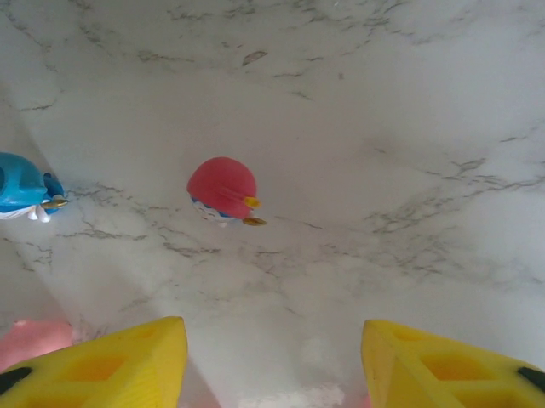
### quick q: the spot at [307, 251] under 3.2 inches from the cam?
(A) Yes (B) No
(B)

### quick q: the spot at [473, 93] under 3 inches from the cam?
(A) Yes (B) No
(B)

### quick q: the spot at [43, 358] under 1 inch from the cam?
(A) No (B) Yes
(A)

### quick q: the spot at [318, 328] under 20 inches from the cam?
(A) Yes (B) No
(A)

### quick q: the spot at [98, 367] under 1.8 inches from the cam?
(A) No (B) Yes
(A)

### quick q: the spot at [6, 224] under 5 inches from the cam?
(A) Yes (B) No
(B)

